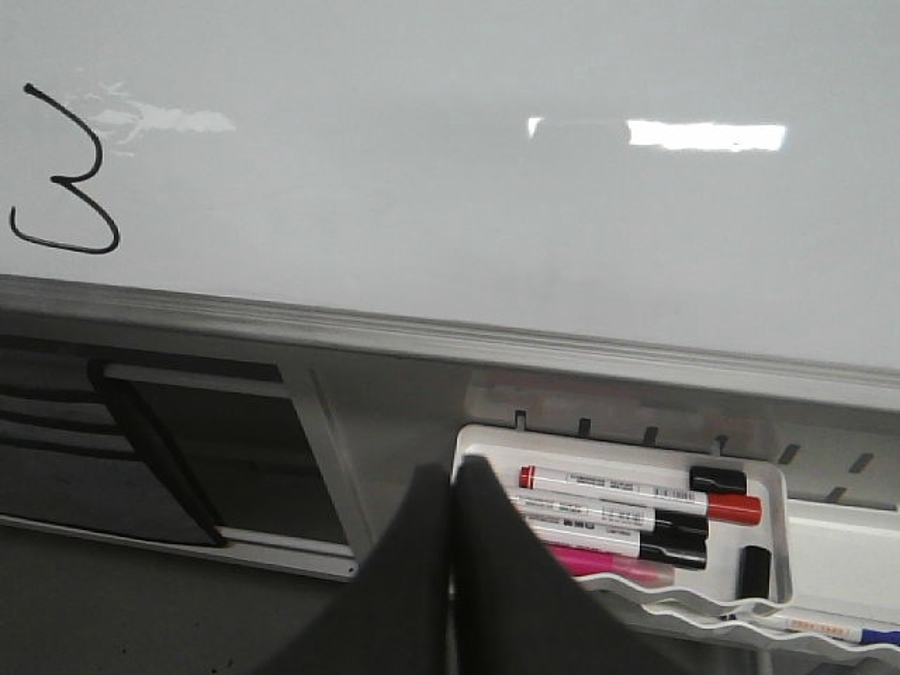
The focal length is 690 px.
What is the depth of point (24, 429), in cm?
54.0
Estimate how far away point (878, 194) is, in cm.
27.3
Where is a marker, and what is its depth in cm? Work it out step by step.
Position in the image: (723, 506)
Endpoints: (519, 474), (761, 512)
Size in the image = sqrt((761 - 519)**2 + (512 - 474)**2) = 245 px
Real size ~ 14.4 cm
Depth = focal length * real size / size in the image = 690 * 14.4 / 245 = 40.6 cm
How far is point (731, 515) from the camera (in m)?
0.413
